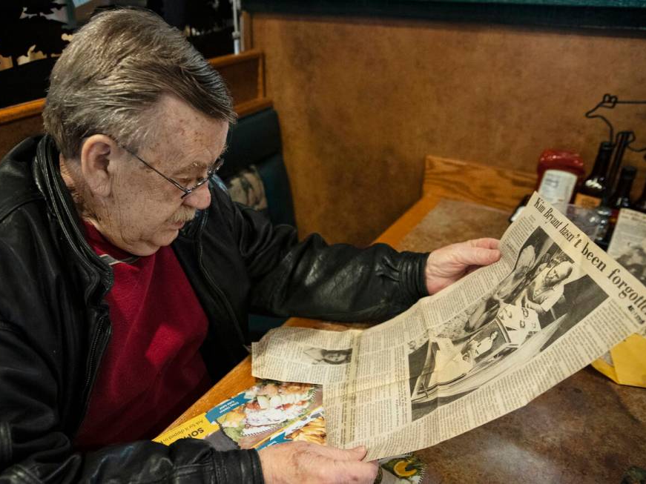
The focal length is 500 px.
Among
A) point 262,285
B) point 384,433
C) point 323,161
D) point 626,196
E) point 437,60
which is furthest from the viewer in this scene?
point 323,161

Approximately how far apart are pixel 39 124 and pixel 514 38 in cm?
143

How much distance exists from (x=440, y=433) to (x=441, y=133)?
1.34m

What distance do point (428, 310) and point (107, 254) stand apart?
0.63 metres

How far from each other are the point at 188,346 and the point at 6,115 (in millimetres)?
758

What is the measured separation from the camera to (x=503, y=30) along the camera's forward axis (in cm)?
158

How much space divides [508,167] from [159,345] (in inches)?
52.7

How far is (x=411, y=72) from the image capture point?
1.81 m

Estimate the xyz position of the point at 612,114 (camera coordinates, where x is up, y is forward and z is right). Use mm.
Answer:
(392, 1523, 890)

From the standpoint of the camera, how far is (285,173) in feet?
7.48

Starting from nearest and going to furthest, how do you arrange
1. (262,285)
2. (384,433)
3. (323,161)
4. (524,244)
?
1. (384,433)
2. (524,244)
3. (262,285)
4. (323,161)

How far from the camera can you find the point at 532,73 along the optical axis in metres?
1.59

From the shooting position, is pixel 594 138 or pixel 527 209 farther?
pixel 594 138

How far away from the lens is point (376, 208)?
7.21 feet

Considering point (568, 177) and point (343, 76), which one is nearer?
point (568, 177)

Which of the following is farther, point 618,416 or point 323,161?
point 323,161

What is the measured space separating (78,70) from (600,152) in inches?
53.8

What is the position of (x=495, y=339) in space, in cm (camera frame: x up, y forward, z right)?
(-16, 83, 29)

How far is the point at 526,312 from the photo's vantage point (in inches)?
32.2

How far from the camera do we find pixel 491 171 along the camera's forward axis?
1.78m

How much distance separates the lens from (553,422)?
0.86 m

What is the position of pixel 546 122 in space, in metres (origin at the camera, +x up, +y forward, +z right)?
(0.39, 1.64, 0.74)

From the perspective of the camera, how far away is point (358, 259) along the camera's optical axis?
118cm
